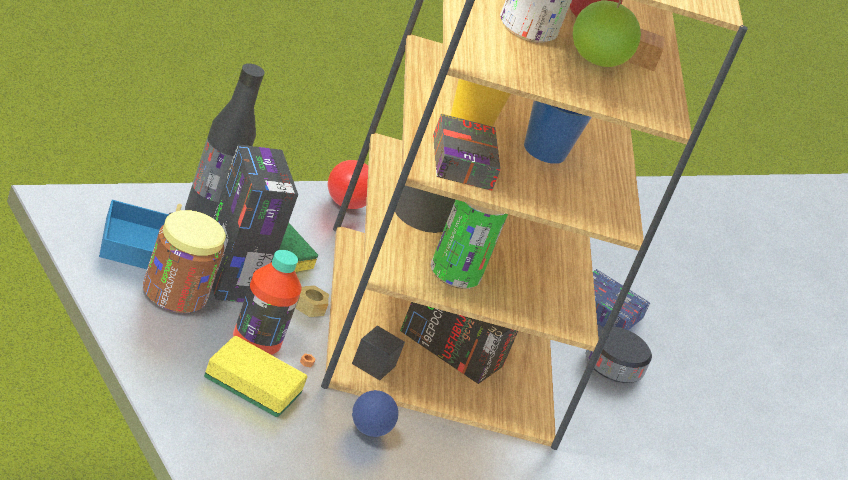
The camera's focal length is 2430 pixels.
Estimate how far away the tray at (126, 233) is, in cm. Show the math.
True span ≈ 6.8 cm
Endpoints: (104, 227), (155, 241)
Span in the image = √((155 - 104)² + (241 - 227)²) = 53 px
Distance = focal length · true span / span in the image = 2430 · 6.8 / 53 = 311.8 cm
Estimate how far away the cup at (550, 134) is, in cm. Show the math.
True span ≈ 6.1 cm
Endpoints: (528, 128), (576, 141)
Span in the image = √((576 - 528)² + (141 - 128)²) = 50 px
Distance = focal length · true span / span in the image = 2430 · 6.1 / 50 = 296.5 cm
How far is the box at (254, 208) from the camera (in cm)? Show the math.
True span ≈ 20.3 cm
Endpoints: (224, 300), (274, 149)
Span in the image = √((274 - 224)² + (300 - 149)²) = 159 px
Distance = focal length · true span / span in the image = 2430 · 20.3 / 159 = 310.2 cm
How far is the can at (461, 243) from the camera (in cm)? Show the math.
True span ≈ 6.5 cm
Endpoints: (441, 235), (490, 254)
Span in the image = √((490 - 441)² + (254 - 235)²) = 53 px
Distance = focal length · true span / span in the image = 2430 · 6.5 / 53 = 298.0 cm
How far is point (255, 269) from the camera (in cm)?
309.1
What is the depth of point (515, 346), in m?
3.22
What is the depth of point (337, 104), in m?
4.91
